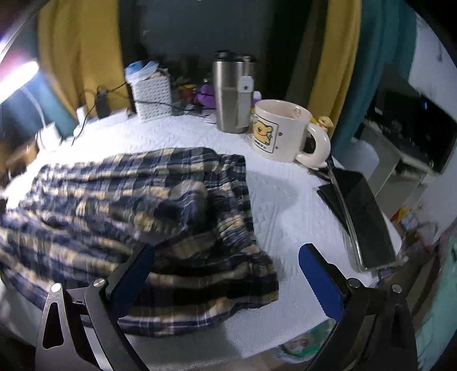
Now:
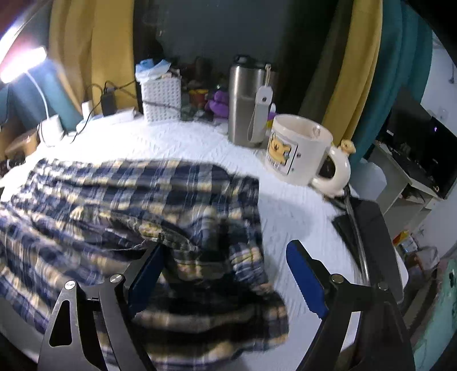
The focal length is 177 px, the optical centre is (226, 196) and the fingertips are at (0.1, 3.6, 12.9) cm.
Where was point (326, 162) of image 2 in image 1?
[308, 139]
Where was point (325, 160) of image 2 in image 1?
[307, 137]
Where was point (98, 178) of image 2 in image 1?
[102, 172]
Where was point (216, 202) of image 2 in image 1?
[208, 180]
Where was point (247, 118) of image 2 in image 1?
[232, 107]
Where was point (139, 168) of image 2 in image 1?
[139, 159]
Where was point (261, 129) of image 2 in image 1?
[246, 115]
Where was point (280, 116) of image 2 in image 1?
[262, 101]
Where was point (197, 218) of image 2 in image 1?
[186, 192]
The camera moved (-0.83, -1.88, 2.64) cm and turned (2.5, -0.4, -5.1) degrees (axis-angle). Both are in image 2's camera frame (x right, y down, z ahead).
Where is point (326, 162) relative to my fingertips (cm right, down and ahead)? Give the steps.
Match in image 1: (308, 139)
Lens distortion: too large to triangulate
Depth ≈ 22.9 cm
Right of the camera ≈ 14.8 cm
Down from the camera ≈ -5.1 cm
Offset = (right, down, depth) − fingertips = (14.8, -5.1, 22.9) − (0.1, 3.6, 12.9) = (14.7, -8.7, 10.0) cm
If I closed now, would that point be between the fingertips? no
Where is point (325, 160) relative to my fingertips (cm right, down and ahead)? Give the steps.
Match in image 1: (307, 137)
Lens distortion: too large to triangulate
Depth ≈ 22.9 cm
Right of the camera ≈ 14.8 cm
Down from the camera ≈ -5.4 cm
Offset = (right, down, depth) − fingertips = (14.8, -5.4, 22.9) − (0.1, 3.6, 12.9) = (14.7, -9.0, 10.0) cm
If I closed now, would that point be between the fingertips? no
